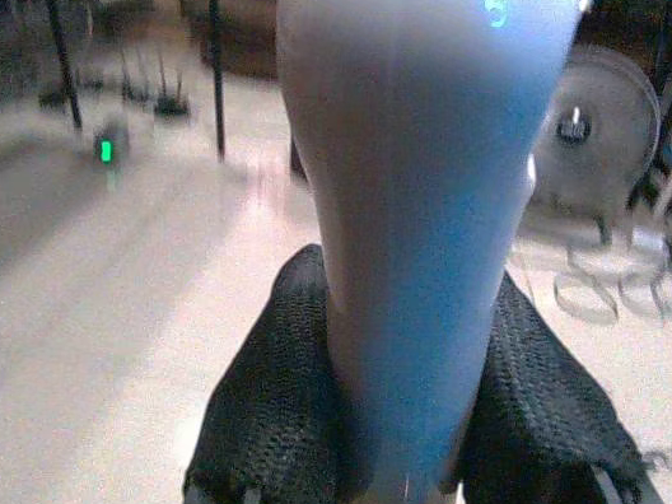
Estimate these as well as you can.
I need the actual distance from the spot at pixel x=424, y=453 to the spot at pixel x=66, y=480, not the on-screen one. (in inches) Around 34.6 inches
From this vantage point, how far off is the spot at pixel x=441, y=451 (inches)? Around 2.6 inches
how far away is the spot at pixel x=337, y=481 from the spot at pixel x=620, y=290
(in inches) Around 54.2 inches
Where along the depth axis is the spot at pixel x=38, y=325, counting from the camera (inches)? Around 39.6 inches
Who's closer to the camera, the spot at pixel x=424, y=453 or the spot at pixel x=620, y=290? The spot at pixel x=424, y=453
Straight-line distance, the spot at pixel x=383, y=421 to the spot at pixel x=38, y=325 (inches)? Around 43.8 inches
How far back from the lens is the spot at pixel x=66, y=480 (inches)? Around 30.6 inches
